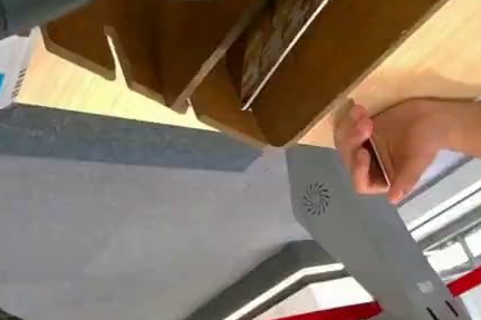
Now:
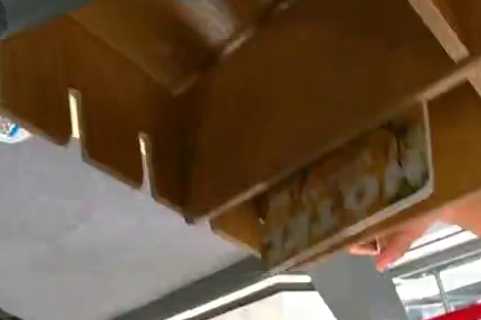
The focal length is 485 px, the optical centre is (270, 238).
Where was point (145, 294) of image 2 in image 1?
[177, 312]
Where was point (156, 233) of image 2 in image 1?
[177, 248]
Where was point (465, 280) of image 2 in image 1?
out of view
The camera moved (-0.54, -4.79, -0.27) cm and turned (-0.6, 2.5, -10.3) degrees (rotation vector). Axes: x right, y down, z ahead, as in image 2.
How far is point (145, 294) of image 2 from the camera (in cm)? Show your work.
In image 1: (177, 312)
Lens distortion: small
Corrected for the turn = (177, 312) rotated by (0.6, -2.5, 10.3) degrees = (144, 288)
Shift in y = 288 − 294 = -6 px, too small to triangulate
Depth by eye ≈ 368.9 cm
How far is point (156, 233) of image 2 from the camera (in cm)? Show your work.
In image 1: (177, 248)
Lens distortion: small
Corrected for the turn = (177, 248) rotated by (0.6, -2.5, 10.3) degrees = (155, 224)
Shift in y = 224 − 233 = -9 px, too small to triangulate
Depth by eye ≈ 261.5 cm
